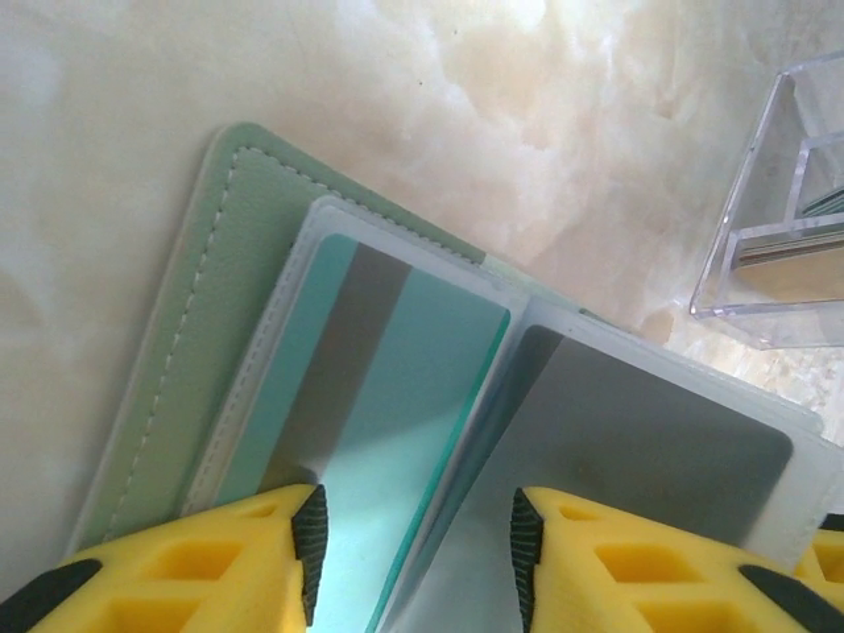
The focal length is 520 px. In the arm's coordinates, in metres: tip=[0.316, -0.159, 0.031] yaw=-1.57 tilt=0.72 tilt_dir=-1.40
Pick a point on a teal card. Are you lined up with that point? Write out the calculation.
Teal card: pixel (396, 369)
Where the gripper would land if lowered vertically: (373, 475)
Gap right in the picture: about 0.006 m
Gap up in the picture: about 0.021 m
Picture right, in the arm's axes = (cos(yaw), sin(yaw)) = (cos(-1.57), sin(-1.57)) = (0.001, -1.000)
Picture up, in the arm's axes = (-sin(yaw), cos(yaw)) = (1.000, 0.001)
Move = gap right * picture right + gap up * picture up = 0.006 * (0.001, -1.000) + 0.021 * (1.000, 0.001) = (0.021, -0.006) m
Target = tip + move = (0.316, -0.159) + (0.021, -0.006) = (0.337, -0.165) m
Distance to move = sqrt(0.021^2 + (-0.006)^2) = 0.022 m
Lined up (within 0.02 m)? 0.022 >= 0.02, so no
